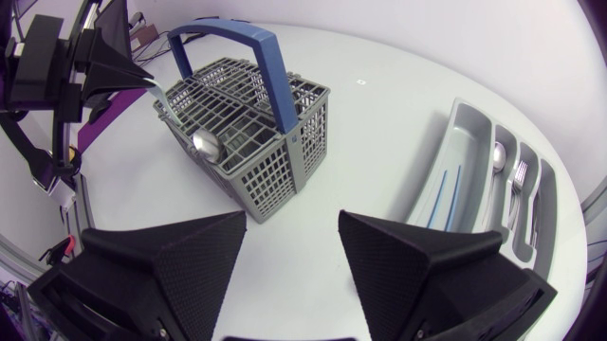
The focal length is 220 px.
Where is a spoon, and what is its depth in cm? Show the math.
Location: (207, 145)
Opposite edges: (200, 155), (214, 134)
Size in pixels = √((214 − 200)² + (155 − 134)²) = 25 px
Real size ≈ 2.1 cm
Distance from the camera = focal length × real size ÷ size in pixels = 220 × 2.1 ÷ 25 = 18.5 cm
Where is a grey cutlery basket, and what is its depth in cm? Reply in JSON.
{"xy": [257, 142], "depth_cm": 19.2}
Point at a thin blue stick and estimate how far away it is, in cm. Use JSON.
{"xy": [438, 199], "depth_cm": 25.0}
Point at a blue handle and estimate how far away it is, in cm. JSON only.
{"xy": [273, 66], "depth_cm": 14.9}
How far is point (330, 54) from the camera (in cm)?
53.5
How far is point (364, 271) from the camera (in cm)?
8.1
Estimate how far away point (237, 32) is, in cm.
13.7
